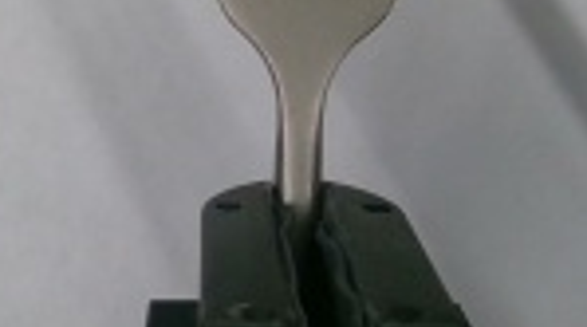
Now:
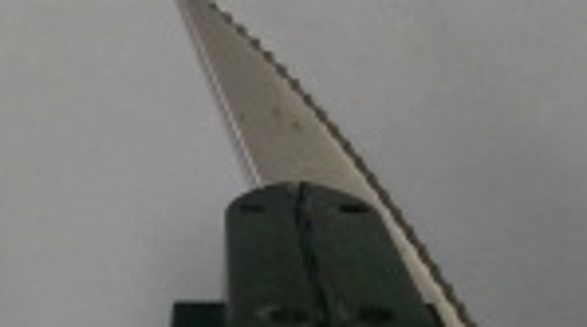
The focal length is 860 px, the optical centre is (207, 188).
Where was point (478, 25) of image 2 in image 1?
out of view
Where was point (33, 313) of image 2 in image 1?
out of view
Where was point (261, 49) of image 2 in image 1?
out of view
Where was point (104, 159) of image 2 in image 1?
out of view
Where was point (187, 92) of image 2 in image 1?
out of view
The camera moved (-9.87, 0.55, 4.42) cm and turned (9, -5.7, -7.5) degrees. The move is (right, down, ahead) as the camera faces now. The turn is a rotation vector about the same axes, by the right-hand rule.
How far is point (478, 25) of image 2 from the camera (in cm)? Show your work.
Same point in image 1: out of view, so can't triangulate
Depth: about 12.3 cm
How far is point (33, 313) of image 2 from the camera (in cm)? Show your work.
Same point in image 1: out of view, so can't triangulate
Depth: about 11.3 cm
